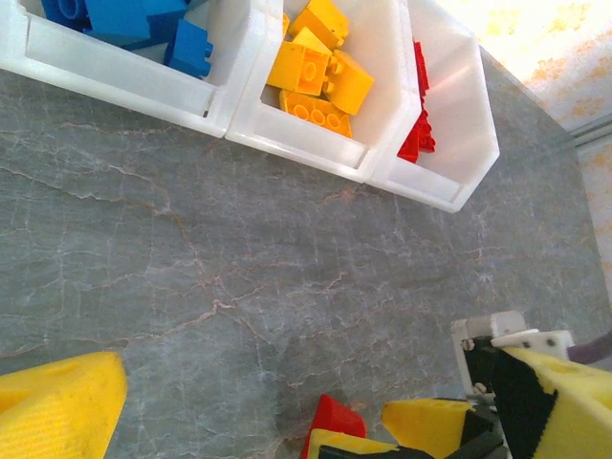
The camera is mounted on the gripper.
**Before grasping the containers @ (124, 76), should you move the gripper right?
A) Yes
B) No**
B) No

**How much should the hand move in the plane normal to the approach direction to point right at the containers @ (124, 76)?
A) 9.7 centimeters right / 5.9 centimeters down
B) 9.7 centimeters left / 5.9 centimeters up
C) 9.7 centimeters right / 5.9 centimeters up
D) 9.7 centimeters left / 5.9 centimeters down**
B) 9.7 centimeters left / 5.9 centimeters up

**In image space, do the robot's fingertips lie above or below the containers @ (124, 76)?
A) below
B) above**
A) below

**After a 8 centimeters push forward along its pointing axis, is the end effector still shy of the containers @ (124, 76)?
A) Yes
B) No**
A) Yes

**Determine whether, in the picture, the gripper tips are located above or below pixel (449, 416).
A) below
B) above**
B) above

